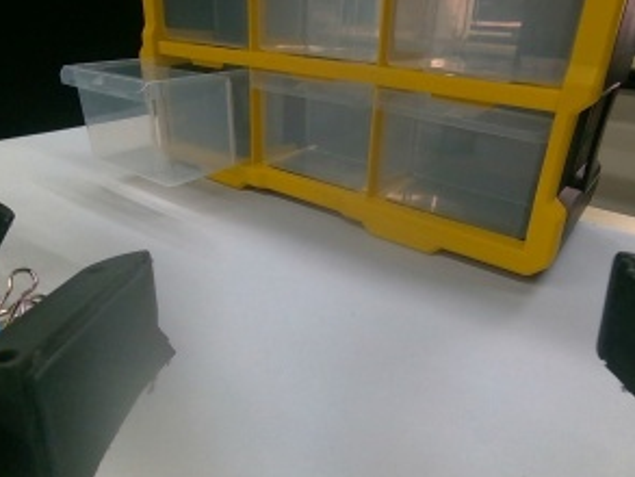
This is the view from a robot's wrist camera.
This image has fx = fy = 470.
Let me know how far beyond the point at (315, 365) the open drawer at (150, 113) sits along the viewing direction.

Approx. 11.3 centimetres

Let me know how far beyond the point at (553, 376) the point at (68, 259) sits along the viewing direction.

Approx. 9.1 centimetres

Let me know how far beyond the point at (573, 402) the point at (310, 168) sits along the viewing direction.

Approx. 18.1 centimetres

